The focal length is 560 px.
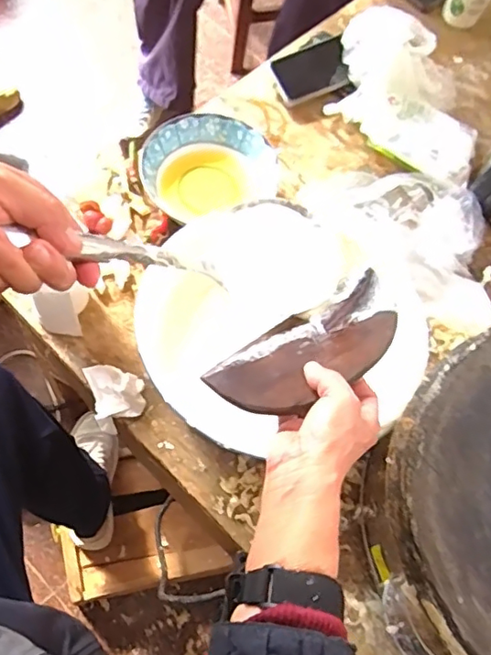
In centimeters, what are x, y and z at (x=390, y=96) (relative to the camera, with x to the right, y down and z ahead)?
(18.7, -29.7, 84.6)

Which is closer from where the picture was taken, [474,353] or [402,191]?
[474,353]

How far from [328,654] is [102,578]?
2.231 feet

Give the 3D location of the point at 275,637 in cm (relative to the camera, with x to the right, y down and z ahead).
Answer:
(1.7, 17.2, 29.2)

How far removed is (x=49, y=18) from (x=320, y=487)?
5.668 ft

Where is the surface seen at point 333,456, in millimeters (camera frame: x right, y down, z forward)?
(58, 87, 372)

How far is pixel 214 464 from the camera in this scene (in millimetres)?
609

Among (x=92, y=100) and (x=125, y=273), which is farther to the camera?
(x=92, y=100)

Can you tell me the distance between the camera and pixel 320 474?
36.4 cm

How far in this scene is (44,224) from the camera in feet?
1.01

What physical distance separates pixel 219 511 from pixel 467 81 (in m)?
0.75

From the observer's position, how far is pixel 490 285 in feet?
2.47

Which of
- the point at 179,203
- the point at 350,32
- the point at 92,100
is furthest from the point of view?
the point at 92,100

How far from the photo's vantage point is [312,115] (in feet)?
2.88

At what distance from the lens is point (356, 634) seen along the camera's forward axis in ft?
1.79

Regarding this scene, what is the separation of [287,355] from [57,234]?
213 mm

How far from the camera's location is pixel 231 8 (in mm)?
1731

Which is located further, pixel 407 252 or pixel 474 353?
pixel 407 252

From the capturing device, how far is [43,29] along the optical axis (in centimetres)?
166.3

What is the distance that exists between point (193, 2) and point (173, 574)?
1112 mm

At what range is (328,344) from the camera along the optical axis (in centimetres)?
46.4

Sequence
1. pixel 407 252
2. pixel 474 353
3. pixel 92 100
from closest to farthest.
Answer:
pixel 474 353, pixel 407 252, pixel 92 100

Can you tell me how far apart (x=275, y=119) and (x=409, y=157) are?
0.639ft
